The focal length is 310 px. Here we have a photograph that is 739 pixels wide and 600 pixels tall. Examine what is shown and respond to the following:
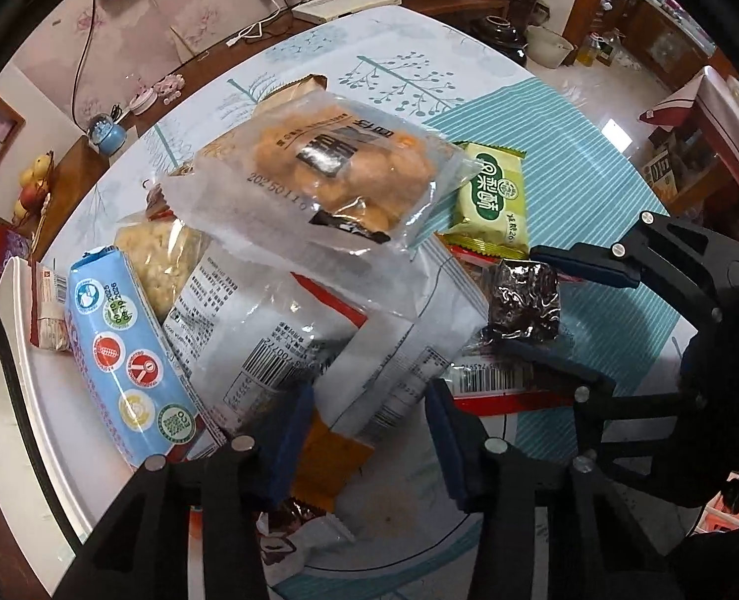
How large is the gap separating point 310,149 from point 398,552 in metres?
0.202

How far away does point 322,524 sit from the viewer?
0.407ft

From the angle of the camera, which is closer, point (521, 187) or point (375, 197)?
point (375, 197)

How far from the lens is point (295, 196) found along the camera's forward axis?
9.2cm

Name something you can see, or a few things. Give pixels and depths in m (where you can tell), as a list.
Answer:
- white tray (25, 372)
- dark foil-wrapped snack (523, 300): 0.135 m
- green-yellow packet (493, 203): 0.148 m
- pale puffed-rice bag (158, 258): 0.147 m
- white bag (287, 332): 0.115 m
- blue cracker roll (124, 352): 0.098 m

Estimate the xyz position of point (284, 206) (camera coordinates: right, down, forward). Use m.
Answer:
(-0.027, -0.029, 0.090)

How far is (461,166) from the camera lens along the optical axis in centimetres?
14.0

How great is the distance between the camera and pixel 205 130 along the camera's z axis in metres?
0.203

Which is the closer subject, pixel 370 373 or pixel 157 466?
pixel 157 466

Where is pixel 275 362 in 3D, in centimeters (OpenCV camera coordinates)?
(-3.7, 2.5, 11.5)

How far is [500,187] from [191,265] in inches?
7.09

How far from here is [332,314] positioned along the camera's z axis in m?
0.120

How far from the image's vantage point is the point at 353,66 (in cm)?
20.8

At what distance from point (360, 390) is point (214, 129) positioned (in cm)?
23.5

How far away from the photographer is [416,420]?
145 millimetres

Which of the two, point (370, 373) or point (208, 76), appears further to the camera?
point (208, 76)

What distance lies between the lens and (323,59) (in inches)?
8.41

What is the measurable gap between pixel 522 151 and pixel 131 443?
266 mm
